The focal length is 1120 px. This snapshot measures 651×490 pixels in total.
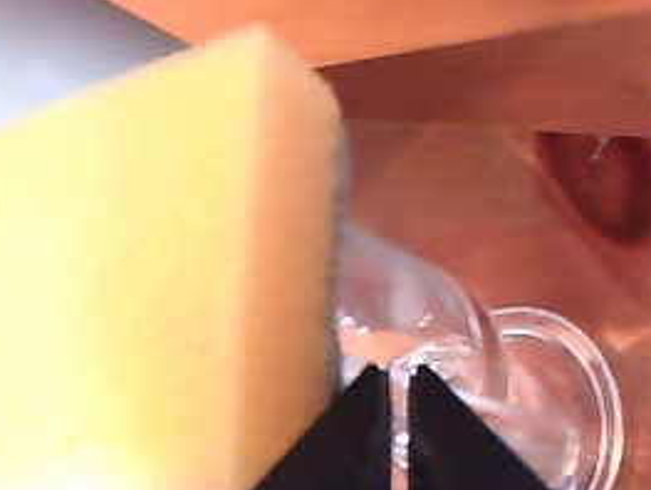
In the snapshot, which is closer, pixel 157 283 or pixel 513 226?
pixel 157 283

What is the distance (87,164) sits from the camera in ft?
0.490

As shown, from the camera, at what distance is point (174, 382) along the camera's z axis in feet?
0.422

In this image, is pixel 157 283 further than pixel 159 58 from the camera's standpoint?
No

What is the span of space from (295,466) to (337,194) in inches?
1.78

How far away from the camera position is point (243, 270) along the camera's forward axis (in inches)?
5.03

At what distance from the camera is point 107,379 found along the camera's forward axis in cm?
13.5

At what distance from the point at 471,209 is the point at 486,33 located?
49 mm

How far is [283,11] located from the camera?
0.351 meters

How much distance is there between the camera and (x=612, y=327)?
0.798 feet

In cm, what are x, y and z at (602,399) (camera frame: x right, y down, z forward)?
(5.9, 3.3, 24.0)

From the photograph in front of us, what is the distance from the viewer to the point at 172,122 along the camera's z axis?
141 mm

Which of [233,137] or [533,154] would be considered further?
[533,154]

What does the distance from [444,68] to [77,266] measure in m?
0.172

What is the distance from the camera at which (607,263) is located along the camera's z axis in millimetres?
248

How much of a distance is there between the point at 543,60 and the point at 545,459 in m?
0.098

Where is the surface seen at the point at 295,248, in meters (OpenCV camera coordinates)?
(-0.003, 0.000, 0.133)

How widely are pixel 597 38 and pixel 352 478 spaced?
189 mm

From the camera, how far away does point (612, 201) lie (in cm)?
25.1

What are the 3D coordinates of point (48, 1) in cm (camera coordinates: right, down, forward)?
(-6.6, -5.8, 26.8)

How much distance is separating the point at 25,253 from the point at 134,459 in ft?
0.124
